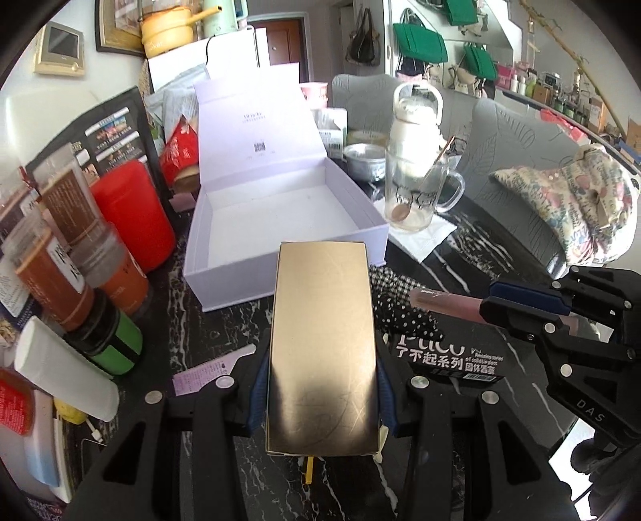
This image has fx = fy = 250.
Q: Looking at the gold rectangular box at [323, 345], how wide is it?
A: Approx. 43 millimetres
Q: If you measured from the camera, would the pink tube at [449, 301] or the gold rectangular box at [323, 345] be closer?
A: The gold rectangular box
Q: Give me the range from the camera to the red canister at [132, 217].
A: Approx. 245 millimetres
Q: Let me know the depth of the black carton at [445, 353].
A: Approx. 187 millimetres
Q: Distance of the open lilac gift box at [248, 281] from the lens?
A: Approx. 245 millimetres
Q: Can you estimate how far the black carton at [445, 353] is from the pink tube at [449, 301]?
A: Approx. 71 millimetres
